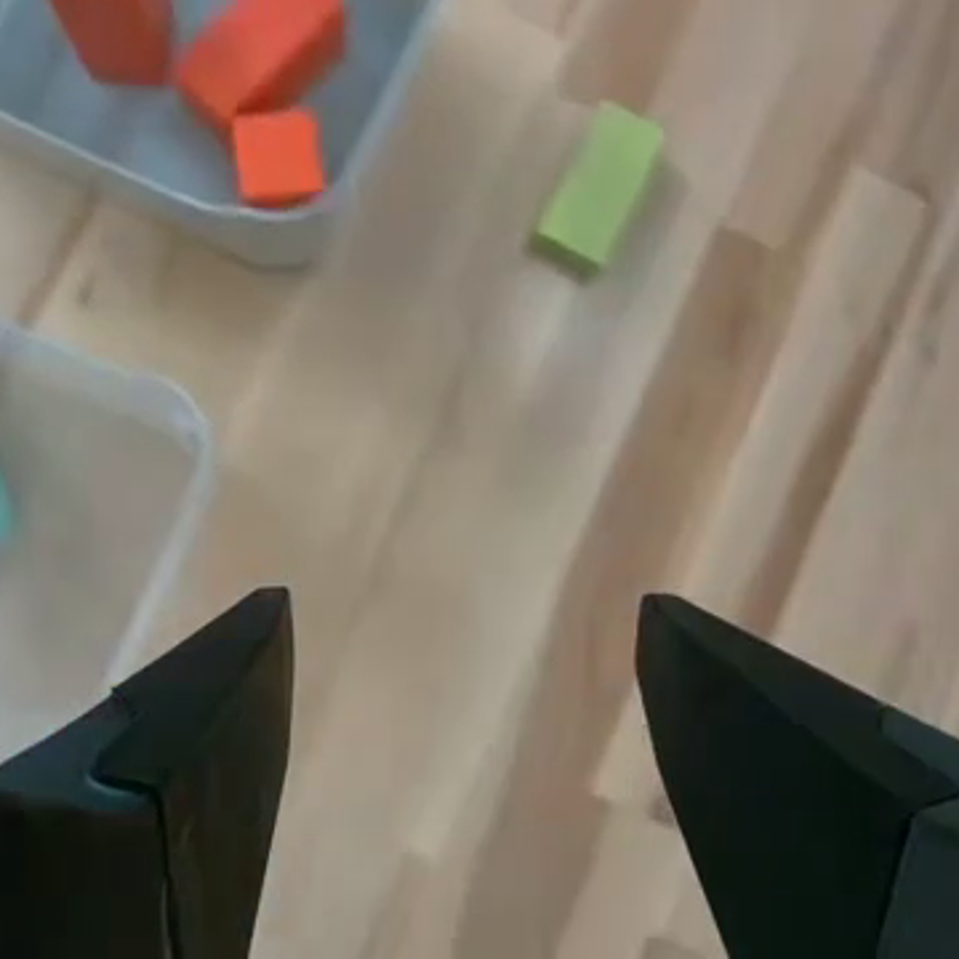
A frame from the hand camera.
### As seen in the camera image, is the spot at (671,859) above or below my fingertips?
Below

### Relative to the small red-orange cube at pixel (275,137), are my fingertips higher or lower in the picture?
Lower

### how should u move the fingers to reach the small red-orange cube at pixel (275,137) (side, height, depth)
Left 59 mm, up 68 mm and forward 227 mm

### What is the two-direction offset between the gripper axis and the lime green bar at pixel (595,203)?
Right 59 mm and up 45 mm

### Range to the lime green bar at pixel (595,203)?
330 mm

